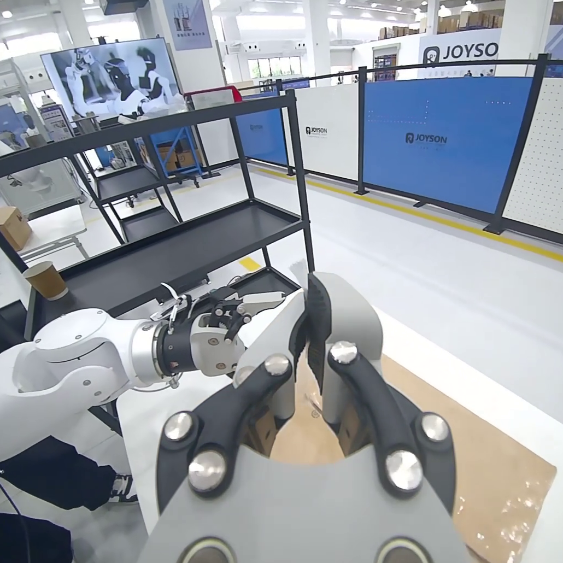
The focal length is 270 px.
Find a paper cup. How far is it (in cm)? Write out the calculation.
Location: (46, 280)
Edges: (35, 265), (57, 298)
Apparent span = √((57 − 35)² + (298 − 265)²) = 40 px
True span ≈ 9.6 cm
Distance from the camera = focal length × true span / apparent span = 270 × 9.6 / 40 = 64.8 cm
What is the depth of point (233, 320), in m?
0.299
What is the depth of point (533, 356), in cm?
118.1
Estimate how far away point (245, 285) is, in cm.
112.2
